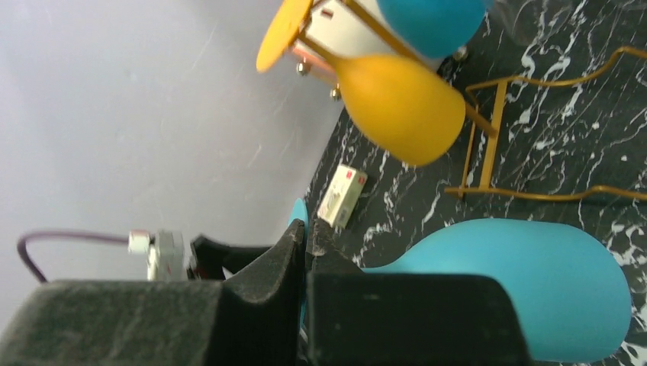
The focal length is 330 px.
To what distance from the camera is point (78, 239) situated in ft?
2.001

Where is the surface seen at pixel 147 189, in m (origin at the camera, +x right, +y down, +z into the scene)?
(-0.347, 0.006, 0.646)

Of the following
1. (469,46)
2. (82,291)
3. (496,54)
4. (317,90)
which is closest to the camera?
(82,291)

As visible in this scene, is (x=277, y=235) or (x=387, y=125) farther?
(x=277, y=235)

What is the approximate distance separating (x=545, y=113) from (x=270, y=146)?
1.713ft

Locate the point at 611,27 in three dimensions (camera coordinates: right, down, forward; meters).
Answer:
(0.339, -0.187, 0.386)

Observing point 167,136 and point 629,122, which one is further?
point 167,136

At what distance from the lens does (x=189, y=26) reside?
0.608 meters

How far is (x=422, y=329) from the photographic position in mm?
30

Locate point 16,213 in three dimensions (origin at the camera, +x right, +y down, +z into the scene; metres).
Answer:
(-0.522, 0.045, 0.555)

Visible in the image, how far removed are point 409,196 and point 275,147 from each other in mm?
343

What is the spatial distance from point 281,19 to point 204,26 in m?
0.456

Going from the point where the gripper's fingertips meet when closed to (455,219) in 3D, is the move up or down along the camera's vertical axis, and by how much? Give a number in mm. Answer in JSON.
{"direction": "down", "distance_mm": 28}

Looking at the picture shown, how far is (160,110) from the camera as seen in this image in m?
0.622

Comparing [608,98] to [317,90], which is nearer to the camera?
[608,98]

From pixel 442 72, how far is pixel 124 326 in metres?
0.618

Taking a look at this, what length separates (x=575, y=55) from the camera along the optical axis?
0.408 meters

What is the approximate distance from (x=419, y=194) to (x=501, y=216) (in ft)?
0.448

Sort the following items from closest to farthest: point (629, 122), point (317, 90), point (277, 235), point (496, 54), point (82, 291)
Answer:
point (82, 291)
point (629, 122)
point (496, 54)
point (317, 90)
point (277, 235)

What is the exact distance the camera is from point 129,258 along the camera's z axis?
66.1 centimetres

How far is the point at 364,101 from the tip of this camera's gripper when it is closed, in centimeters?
15.2

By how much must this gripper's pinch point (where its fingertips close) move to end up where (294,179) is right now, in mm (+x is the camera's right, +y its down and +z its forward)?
(-64, -34, 649)

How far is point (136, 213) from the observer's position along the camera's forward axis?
64.8cm

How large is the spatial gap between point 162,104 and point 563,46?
646 mm

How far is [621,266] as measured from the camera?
0.313m

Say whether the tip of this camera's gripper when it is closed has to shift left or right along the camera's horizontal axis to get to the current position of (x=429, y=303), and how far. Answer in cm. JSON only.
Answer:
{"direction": "right", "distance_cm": 1.8}

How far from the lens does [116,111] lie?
58.8 centimetres
